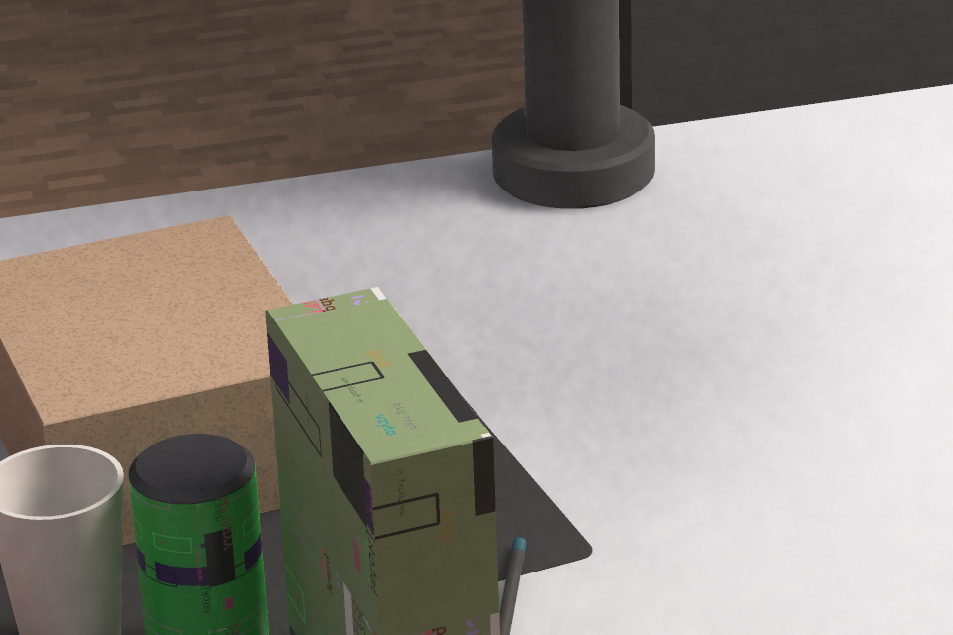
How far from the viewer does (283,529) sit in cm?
155.5

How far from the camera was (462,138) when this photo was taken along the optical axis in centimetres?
355.4

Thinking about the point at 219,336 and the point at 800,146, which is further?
the point at 800,146

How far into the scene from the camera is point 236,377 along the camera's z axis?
5.506 feet

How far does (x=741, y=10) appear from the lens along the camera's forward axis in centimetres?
283.1

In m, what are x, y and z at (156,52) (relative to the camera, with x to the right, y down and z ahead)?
(-0.412, -0.342, 3.810)

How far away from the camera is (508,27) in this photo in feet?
12.608

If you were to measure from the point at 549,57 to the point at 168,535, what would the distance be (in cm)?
61.3

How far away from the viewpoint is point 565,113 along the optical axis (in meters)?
2.040

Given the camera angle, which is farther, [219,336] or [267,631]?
[219,336]

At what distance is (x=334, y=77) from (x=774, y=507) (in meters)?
2.083

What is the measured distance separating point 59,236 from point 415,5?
6.303 feet

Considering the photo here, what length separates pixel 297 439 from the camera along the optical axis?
1.486m

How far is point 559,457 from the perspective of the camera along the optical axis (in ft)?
5.791

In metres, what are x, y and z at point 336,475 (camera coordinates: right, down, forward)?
(-0.068, 0.076, 1.426)

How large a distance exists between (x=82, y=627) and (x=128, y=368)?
181 millimetres

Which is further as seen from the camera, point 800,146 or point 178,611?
point 800,146

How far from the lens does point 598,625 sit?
1.612 metres

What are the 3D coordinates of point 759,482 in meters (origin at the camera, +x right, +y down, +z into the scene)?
(0.166, 0.097, 1.734)

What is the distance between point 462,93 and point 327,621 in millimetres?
2206

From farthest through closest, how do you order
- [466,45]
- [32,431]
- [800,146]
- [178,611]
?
[466,45] > [800,146] > [32,431] > [178,611]

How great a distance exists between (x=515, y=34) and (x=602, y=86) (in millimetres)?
1798

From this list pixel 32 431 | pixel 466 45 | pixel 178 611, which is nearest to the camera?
pixel 178 611
